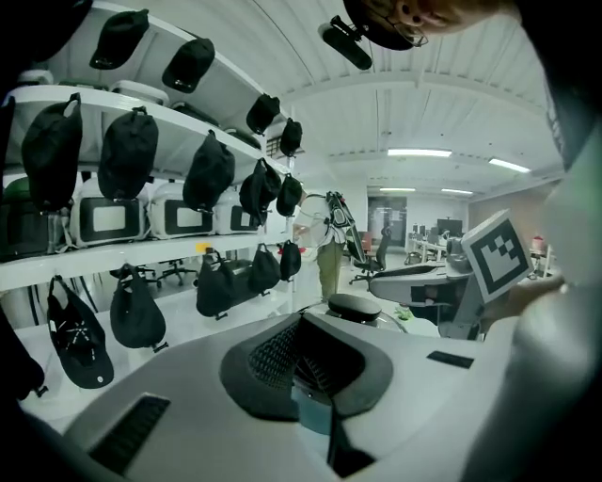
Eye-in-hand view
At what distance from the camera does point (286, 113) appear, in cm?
About 78.0cm.
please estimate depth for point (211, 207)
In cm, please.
I'd estimate 44.6cm.
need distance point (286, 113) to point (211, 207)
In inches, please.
Best guess: 34.0in.
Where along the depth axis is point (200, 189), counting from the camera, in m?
0.372m.
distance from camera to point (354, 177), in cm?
Approximately 409.4cm.
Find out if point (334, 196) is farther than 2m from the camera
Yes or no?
no
